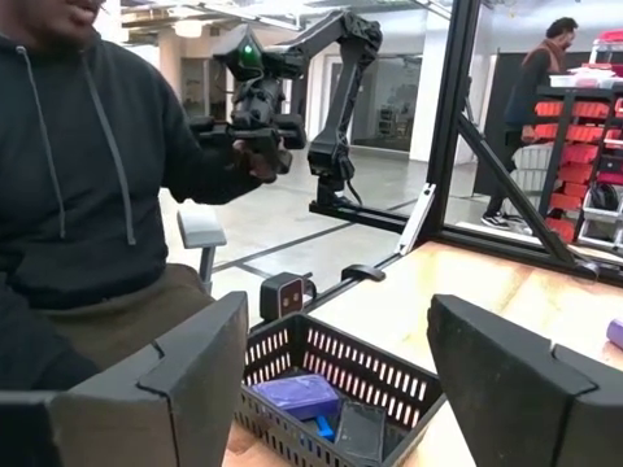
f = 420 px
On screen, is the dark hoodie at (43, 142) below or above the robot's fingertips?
above
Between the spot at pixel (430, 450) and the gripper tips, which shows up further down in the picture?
the spot at pixel (430, 450)
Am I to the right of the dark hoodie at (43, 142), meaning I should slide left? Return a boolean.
true
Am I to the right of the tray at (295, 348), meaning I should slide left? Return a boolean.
true
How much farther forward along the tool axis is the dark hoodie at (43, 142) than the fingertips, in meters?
0.345 m
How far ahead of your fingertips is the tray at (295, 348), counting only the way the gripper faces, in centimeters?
23.1 cm
